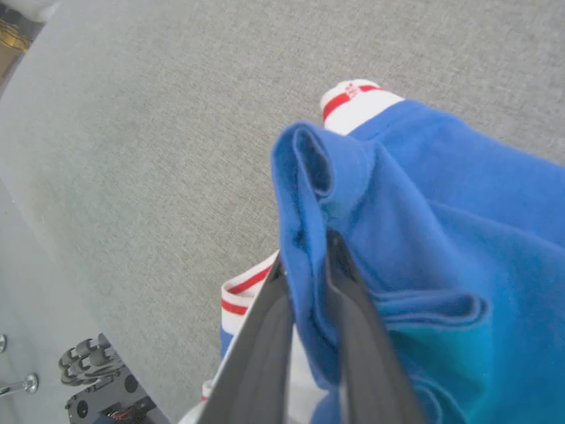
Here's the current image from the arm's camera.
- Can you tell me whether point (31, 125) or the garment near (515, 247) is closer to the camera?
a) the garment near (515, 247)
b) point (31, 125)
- a
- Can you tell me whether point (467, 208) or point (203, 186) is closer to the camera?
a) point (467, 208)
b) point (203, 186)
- a
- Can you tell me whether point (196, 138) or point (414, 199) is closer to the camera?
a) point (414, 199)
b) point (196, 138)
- a
